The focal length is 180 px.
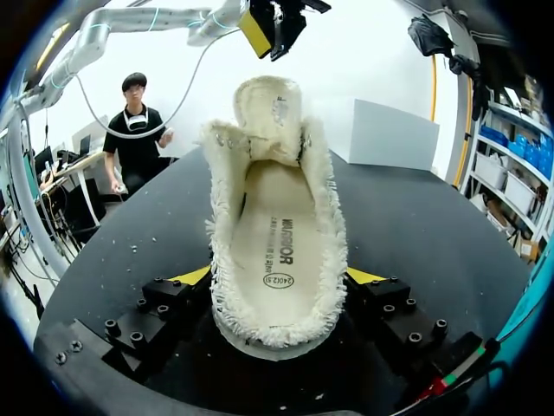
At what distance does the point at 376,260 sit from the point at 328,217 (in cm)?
8.0

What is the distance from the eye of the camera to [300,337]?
0.199 feet

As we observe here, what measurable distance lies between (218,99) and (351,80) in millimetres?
1057

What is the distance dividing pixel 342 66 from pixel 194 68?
3.921 ft

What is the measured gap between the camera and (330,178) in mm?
105

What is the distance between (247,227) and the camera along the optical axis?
0.403 ft

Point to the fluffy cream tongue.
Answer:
[269,104]

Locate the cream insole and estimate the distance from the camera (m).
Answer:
[279,235], 0.119 m

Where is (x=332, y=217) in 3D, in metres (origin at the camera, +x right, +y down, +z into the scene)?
(0.029, 0.006, 0.095)

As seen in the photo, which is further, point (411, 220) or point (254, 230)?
point (411, 220)

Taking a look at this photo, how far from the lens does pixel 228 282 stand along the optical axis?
3.03 inches

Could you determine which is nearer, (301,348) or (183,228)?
(301,348)

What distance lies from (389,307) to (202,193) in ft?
0.796

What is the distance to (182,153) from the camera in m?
1.501

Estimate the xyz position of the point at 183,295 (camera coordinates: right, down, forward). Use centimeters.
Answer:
(-4.1, 4.0, 6.5)

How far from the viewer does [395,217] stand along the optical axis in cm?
18.9

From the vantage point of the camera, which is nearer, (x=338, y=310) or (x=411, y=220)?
(x=338, y=310)

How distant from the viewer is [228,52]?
1031 millimetres

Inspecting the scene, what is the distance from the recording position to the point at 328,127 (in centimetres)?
46.7
